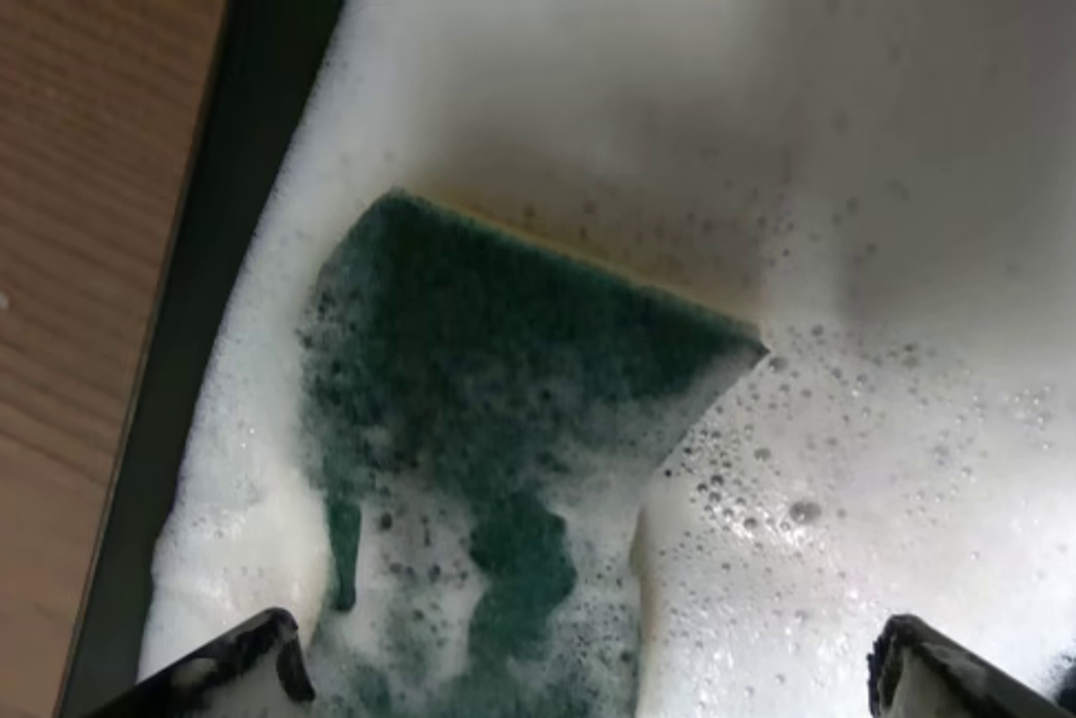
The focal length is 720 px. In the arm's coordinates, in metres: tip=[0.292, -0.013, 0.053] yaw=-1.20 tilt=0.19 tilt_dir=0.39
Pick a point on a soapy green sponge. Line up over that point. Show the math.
Soapy green sponge: pixel (493, 509)
Spot straight below the gripper: (581, 552)
Error right in the image: about -0.014 m
Error up in the image: about 0.009 m
Image right, in the arm's axes = (cos(yaw), sin(yaw)) = (cos(-1.20), sin(-1.20)) = (0.362, -0.932)
Image up, in the arm's axes = (-sin(yaw), cos(yaw)) = (0.932, 0.362)
Move = error right * image right + error up * image up = -0.014 * (0.362, -0.932) + 0.009 * (0.932, 0.362) = (0.003, 0.016) m
Target = tip + move = (0.292, -0.013) + (0.003, 0.016) = (0.295, 0.003) m
Distance to move = sqrt(0.003^2 + 0.016^2) = 0.016 m
Lined up before moving (within 0.02 m)? 0.016 < 0.02, so yes
